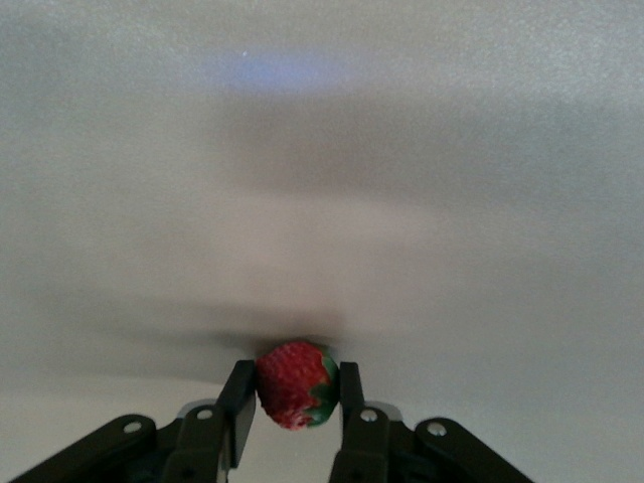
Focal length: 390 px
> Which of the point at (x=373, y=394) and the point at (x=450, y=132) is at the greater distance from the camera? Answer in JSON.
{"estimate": "point at (x=373, y=394)"}
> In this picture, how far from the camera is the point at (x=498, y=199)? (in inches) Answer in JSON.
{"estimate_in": 5.5}
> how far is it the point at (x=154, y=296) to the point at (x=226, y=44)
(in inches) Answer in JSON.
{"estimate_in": 3.7}
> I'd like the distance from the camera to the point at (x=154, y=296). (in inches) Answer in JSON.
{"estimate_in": 5.9}
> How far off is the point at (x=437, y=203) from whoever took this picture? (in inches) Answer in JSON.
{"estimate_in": 5.5}
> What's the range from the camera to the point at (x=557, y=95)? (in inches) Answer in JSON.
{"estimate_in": 4.9}
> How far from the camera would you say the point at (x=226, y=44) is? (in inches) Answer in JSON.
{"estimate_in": 4.6}
